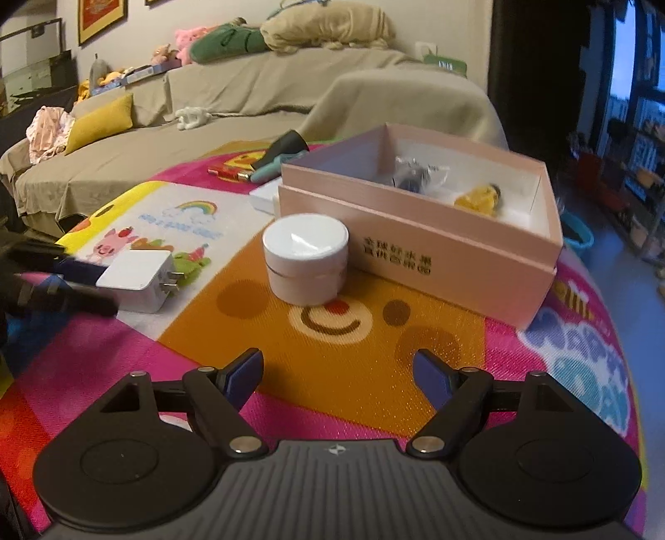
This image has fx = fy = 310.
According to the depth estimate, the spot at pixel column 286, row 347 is one hundred seventy-five millimetres from the camera.
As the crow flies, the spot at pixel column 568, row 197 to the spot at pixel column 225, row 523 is two thousand five hundred thirty-two millimetres.
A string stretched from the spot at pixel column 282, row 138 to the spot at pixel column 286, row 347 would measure two hundred ninety-eight millimetres.
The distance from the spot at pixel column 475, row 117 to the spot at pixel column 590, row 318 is three hundred thirty-eight millimetres.
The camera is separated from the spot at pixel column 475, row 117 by three hundred eighty-seven millimetres.
